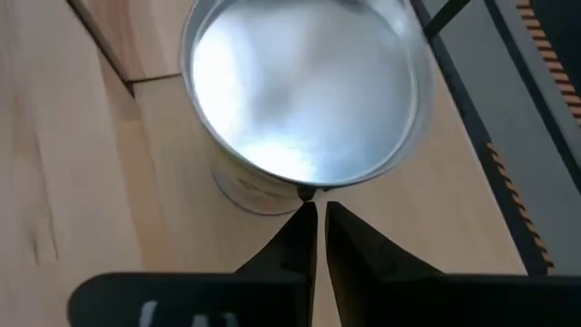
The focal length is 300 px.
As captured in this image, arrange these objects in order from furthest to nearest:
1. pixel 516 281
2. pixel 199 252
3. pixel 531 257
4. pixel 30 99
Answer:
pixel 531 257 > pixel 30 99 > pixel 199 252 > pixel 516 281

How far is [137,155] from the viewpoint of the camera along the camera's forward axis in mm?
200

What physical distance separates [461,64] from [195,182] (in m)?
1.58

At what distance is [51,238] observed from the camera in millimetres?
178

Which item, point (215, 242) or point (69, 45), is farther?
point (69, 45)

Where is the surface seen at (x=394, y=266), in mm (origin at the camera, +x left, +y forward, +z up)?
(-21, 61, -21)

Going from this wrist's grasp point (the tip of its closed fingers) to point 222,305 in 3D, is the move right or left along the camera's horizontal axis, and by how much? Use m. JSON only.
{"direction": "left", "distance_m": 0.019}

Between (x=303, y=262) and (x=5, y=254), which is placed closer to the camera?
(x=303, y=262)

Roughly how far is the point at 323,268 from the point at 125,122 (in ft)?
0.54

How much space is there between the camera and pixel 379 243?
0.07 m

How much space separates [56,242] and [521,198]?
1.60 meters

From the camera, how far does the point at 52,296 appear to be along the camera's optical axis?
0.561 feet

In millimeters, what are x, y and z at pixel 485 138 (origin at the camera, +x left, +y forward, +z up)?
(-867, 1322, 124)

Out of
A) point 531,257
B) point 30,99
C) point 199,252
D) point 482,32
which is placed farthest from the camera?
point 482,32

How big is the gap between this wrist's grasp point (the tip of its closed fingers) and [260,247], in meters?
0.06

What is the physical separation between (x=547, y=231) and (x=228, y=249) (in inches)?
63.86

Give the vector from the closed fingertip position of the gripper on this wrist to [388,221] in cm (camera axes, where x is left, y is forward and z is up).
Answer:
(-4.6, 6.7, -1.4)

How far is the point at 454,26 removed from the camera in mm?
1451

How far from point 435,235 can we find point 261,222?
10.6cm

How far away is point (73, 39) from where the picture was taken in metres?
0.21

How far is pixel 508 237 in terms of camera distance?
19.0cm

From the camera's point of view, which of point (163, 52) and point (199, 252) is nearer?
point (199, 252)

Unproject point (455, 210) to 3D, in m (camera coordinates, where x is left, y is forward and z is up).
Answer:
(-0.103, 0.187, -0.028)

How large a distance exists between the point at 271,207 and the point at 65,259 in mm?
131

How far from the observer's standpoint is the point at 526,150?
1.36 m

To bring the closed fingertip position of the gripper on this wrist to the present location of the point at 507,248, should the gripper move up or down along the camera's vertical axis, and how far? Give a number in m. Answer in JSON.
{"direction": "down", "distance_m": 0.034}

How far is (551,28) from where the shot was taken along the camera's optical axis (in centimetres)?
160.3
